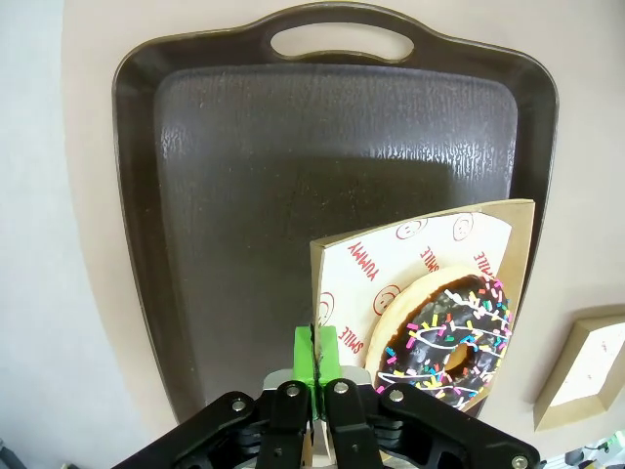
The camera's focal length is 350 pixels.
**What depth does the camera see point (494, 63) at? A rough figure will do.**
In camera coordinates, point (494, 63) has a depth of 7 inches.

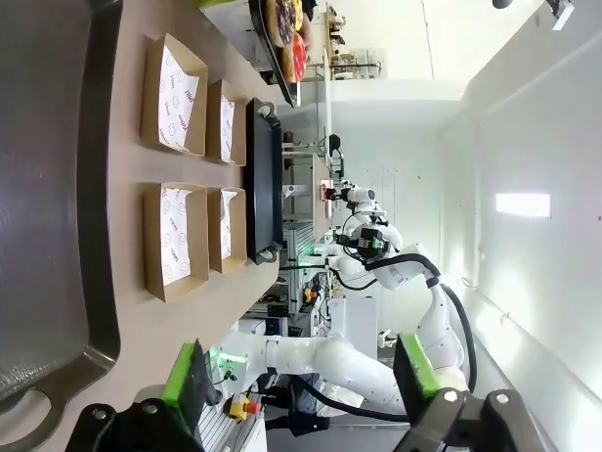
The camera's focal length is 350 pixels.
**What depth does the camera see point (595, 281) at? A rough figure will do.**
In camera coordinates, point (595, 281) has a depth of 66 inches.

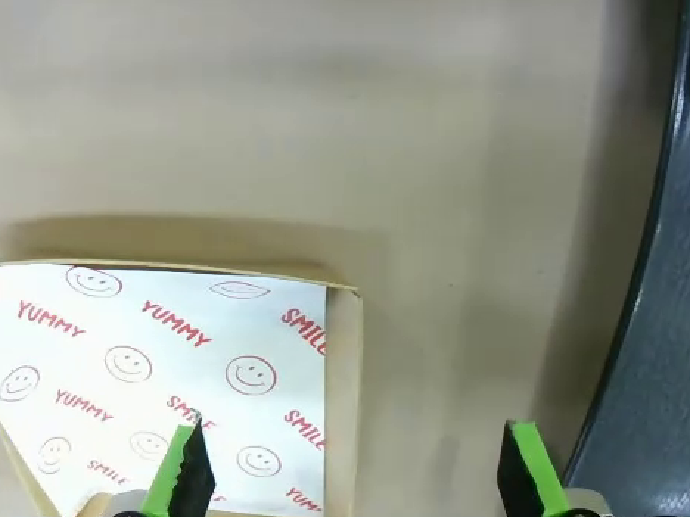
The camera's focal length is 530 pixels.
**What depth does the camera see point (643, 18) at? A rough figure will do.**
In camera coordinates, point (643, 18) has a depth of 5 inches.

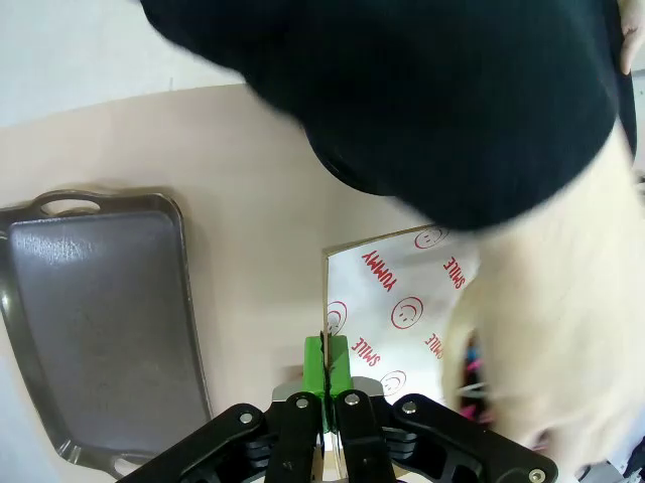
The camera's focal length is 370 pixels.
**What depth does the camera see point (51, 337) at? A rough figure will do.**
In camera coordinates, point (51, 337) has a depth of 15 inches.

